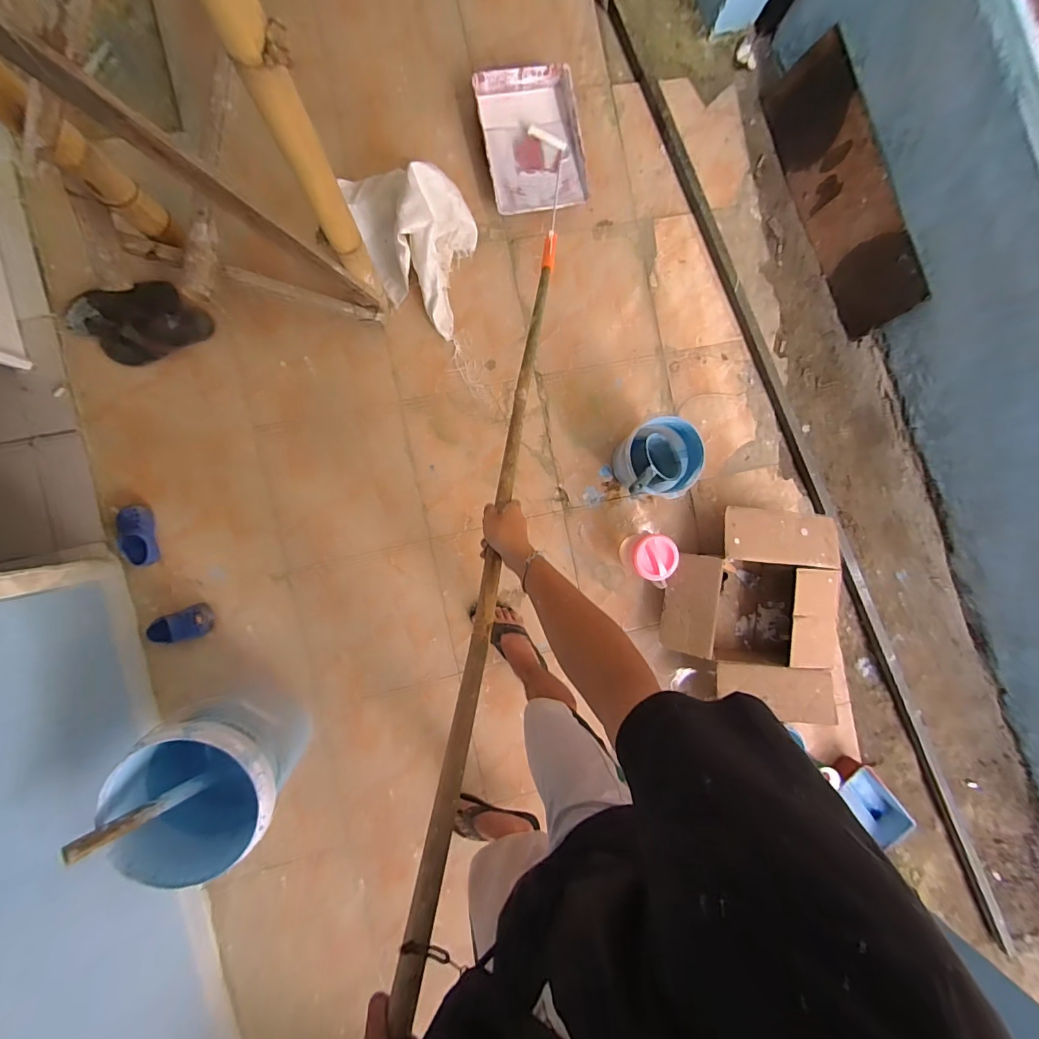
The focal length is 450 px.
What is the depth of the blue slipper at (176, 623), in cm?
121.0
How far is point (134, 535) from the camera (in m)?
1.17
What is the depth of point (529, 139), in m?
1.28
